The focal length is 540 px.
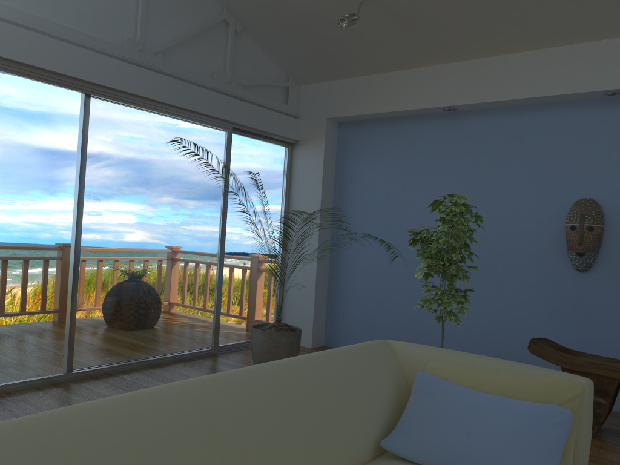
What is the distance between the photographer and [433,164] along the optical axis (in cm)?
464

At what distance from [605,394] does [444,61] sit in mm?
2720

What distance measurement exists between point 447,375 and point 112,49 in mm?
3119

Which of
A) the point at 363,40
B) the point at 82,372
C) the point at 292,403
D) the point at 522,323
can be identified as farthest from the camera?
the point at 363,40

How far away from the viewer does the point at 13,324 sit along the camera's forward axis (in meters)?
3.31

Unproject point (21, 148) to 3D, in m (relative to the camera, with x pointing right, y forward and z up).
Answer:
(-1.77, 3.30, 0.52)

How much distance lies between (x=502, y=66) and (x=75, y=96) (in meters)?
3.10

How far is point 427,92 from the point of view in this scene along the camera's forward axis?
4.49 meters

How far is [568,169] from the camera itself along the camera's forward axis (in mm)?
3979

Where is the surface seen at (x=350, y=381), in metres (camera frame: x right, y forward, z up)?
(0.14, 1.89, -0.52)

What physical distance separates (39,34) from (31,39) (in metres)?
0.07

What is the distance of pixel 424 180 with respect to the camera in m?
4.68

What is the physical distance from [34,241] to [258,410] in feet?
8.20

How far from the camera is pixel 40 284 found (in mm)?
3429

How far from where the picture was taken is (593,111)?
153 inches

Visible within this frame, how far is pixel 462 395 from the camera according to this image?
186 centimetres

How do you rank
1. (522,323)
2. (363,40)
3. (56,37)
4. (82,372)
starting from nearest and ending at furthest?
(56,37), (82,372), (522,323), (363,40)

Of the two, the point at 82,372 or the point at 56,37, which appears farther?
the point at 82,372

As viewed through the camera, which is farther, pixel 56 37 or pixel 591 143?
pixel 591 143

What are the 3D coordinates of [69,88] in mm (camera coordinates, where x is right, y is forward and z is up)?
(-1567, 3505, 943)

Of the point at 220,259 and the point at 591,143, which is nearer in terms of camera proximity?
the point at 591,143

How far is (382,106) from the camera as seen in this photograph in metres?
4.74

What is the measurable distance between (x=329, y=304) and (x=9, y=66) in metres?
3.31
